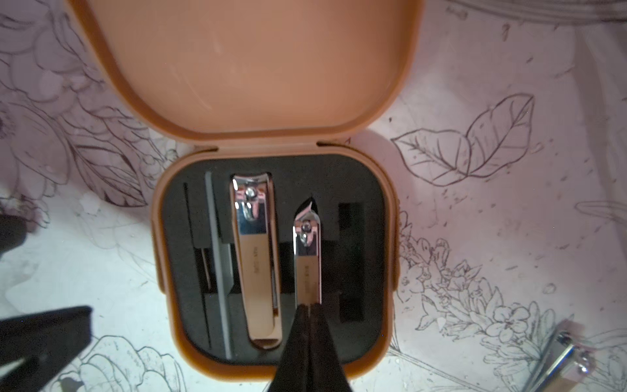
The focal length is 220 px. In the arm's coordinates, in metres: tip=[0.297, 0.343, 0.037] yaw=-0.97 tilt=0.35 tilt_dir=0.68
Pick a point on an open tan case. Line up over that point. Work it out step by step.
Open tan case: at (156, 237)
Where the gripper would land: (311, 285)
Gap right in the image ≈ -0.068 m
Gap up in the image ≈ 0.031 m
Image right, in the arm's axes = (cos(yaw), sin(yaw)) = (cos(-0.97), sin(-0.97)) = (0.565, -0.825)
Image up, in the arm's axes = (-sin(yaw), cos(yaw)) = (0.825, 0.565)
Move = gap right × image right + gap up × image up = -0.068 × (0.565, -0.825) + 0.031 × (0.825, 0.565) = (-0.013, 0.074) m
Goal = tip + move = (0.297, 0.343) + (-0.013, 0.074) = (0.284, 0.417) m
Length of the move = √((-0.013)² + 0.074²) = 0.075 m
Lined up before the move (within 0.02 m)? 0.075 ≥ 0.02, so no
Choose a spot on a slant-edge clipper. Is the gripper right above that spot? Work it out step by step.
Slant-edge clipper: at (306, 251)
Where the gripper would land: (311, 285)
Gap right in the image ≈ -0.001 m
Gap up in the image ≈ 0.025 m
Image right, in the arm's axes = (cos(yaw), sin(yaw)) = (cos(-0.97), sin(-0.97)) = (0.565, -0.825)
Image up, in the arm's axes = (-sin(yaw), cos(yaw)) = (0.825, 0.565)
Move = gap right × image right + gap up × image up = -0.001 × (0.565, -0.825) + 0.025 × (0.825, 0.565) = (0.020, 0.015) m
Goal = tip + move = (0.297, 0.343) + (0.020, 0.015) = (0.317, 0.358) m
Length of the move = √(0.020² + 0.015²) = 0.025 m
Lined up (within 0.02 m)? 0.025 ≥ 0.02, so no
